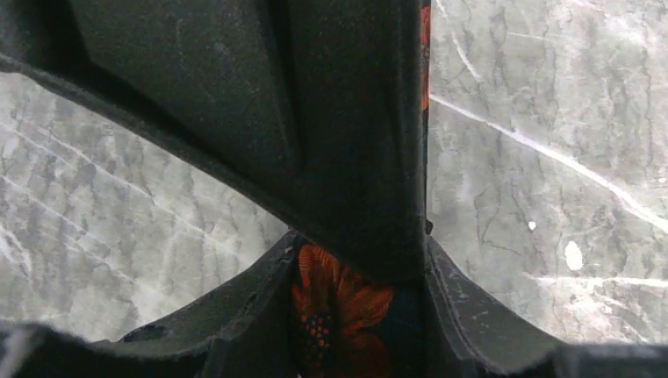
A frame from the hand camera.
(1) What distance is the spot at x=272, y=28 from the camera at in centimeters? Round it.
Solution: 8cm
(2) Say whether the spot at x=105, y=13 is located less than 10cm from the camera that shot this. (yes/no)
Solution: yes
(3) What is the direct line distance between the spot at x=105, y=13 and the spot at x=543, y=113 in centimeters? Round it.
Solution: 13cm
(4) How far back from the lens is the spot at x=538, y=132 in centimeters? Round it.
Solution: 16cm
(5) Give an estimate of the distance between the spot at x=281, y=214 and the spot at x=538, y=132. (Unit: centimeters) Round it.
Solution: 10cm
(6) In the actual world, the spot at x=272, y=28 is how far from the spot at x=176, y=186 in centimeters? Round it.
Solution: 10cm
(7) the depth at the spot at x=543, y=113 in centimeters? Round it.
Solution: 16cm
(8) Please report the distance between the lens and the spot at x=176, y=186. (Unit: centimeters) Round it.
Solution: 17cm
